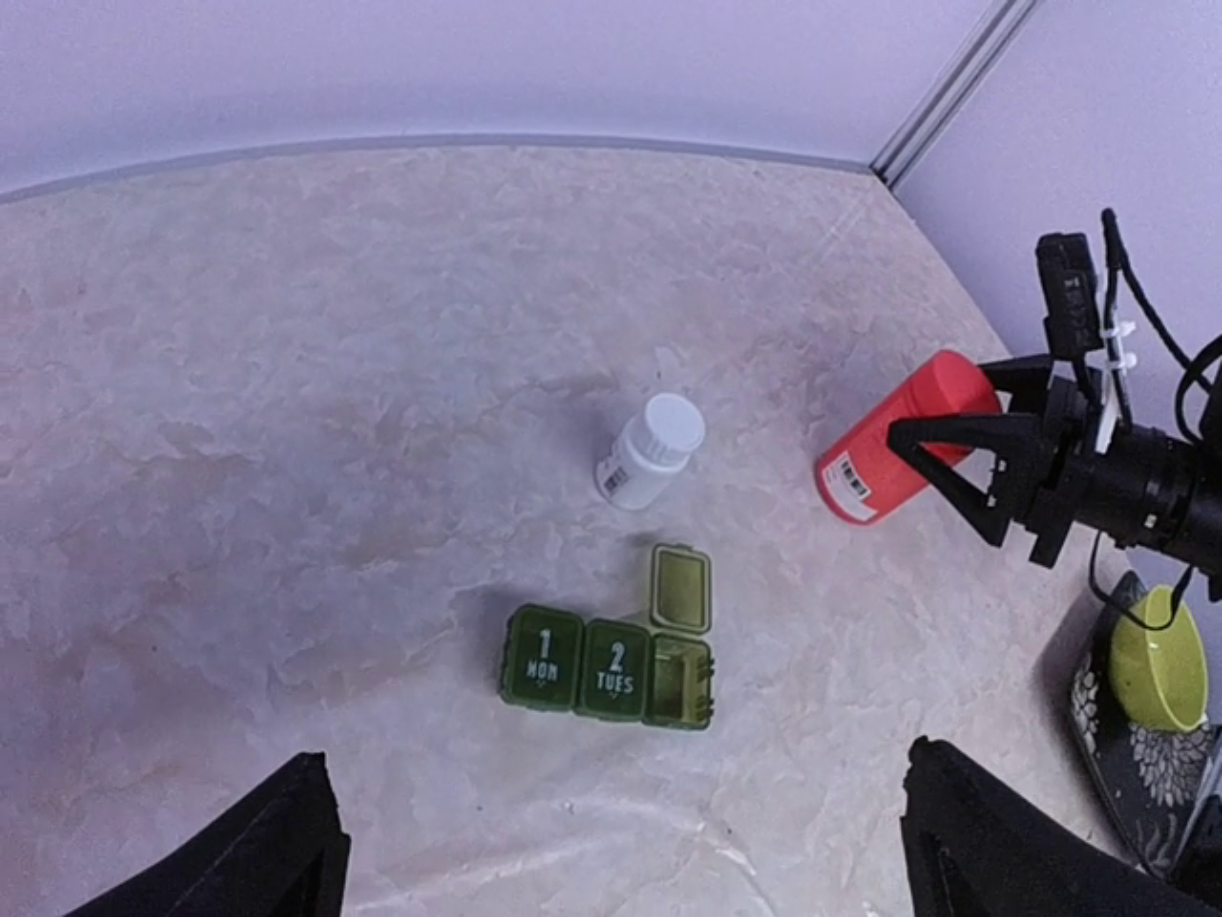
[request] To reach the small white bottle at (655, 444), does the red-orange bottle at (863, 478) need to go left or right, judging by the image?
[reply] Left.
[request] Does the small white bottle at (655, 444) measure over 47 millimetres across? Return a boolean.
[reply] False
